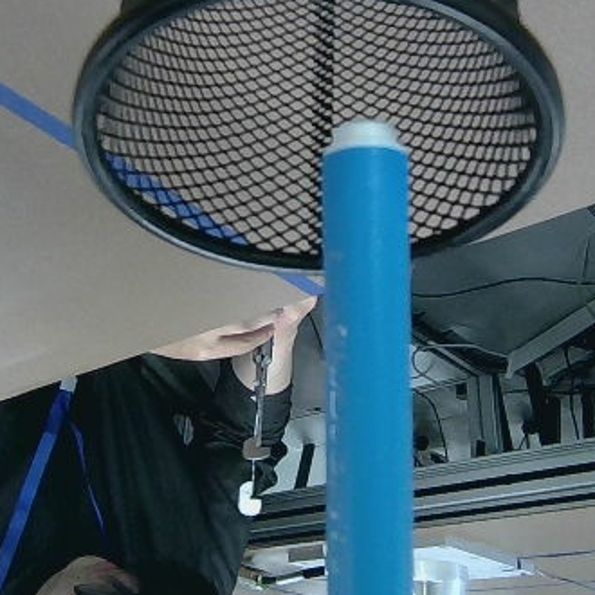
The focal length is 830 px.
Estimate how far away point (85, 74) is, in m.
0.141
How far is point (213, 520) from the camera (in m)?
1.044
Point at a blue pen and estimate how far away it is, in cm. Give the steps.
Location: (370, 421)
Edges: (327, 415), (412, 414)
Apparent span = sqrt((412 - 327)**2 + (415 - 414)**2) = 85 px
Actual span ~ 1.3 cm
Distance from the camera = focal length * actual span / apparent span = 830 * 1.3 / 85 = 12.7 cm
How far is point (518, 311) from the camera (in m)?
2.104
